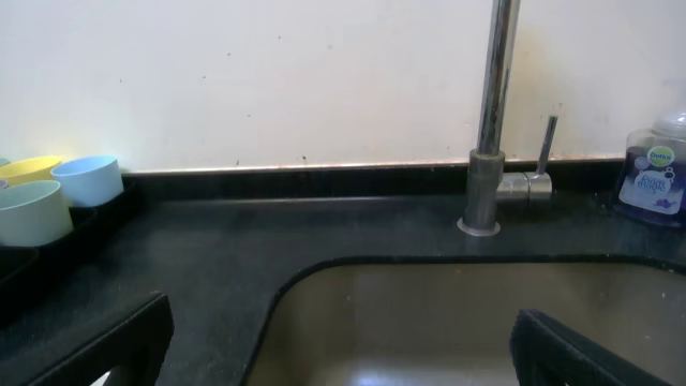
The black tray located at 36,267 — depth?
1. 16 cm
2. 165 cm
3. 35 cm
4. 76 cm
3. 35 cm
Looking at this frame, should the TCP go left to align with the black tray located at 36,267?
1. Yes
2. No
1. Yes
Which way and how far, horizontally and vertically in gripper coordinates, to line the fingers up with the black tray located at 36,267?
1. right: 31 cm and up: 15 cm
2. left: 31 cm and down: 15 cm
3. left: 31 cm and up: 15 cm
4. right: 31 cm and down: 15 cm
2. left: 31 cm and down: 15 cm
